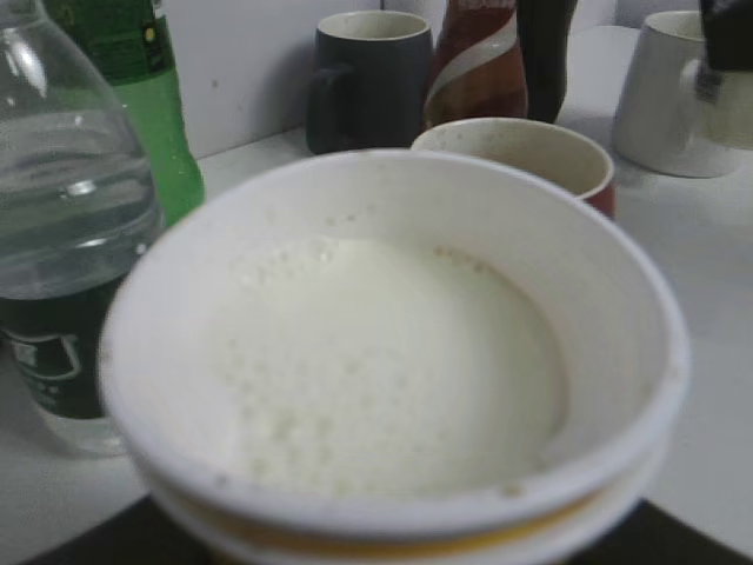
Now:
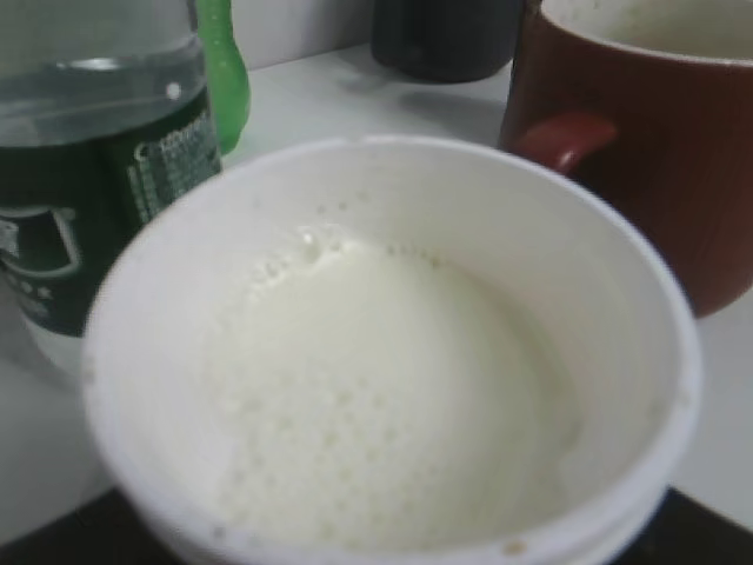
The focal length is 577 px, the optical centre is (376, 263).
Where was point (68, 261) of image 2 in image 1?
[72, 368]
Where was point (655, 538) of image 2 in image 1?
on the gripper
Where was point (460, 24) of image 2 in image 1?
[378, 115]
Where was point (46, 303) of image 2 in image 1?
[55, 396]
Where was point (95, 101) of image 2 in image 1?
[88, 265]
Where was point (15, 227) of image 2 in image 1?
[34, 348]
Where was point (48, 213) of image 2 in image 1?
[58, 339]
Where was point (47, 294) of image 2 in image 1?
[56, 391]
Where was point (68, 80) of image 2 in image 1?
[70, 255]
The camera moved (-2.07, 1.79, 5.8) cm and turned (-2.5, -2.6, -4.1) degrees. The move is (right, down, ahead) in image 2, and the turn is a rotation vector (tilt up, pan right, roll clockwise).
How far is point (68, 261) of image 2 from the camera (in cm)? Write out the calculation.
In image 1: (72, 368)
Lens distortion: small
Without the rotation = (72, 368) rotated by (2.5, 2.6, 4.1) degrees = (101, 320)
Shift in y = 320 - 261 = 59 px
Pixels from centre = 320 - 263 = 57 px
Depth = (focal length * move down - pixels from centre * move ahead) / shift = (577 * 1.79 - 57 * 5.8) / 59 = (1032.83 - 330.6) / 59 = 702.23 / 59 = 11.9 cm
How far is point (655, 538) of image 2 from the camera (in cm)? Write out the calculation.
In image 1: it moves with the camera, so can't triangulate
Depth by eye ~ 6.6 cm
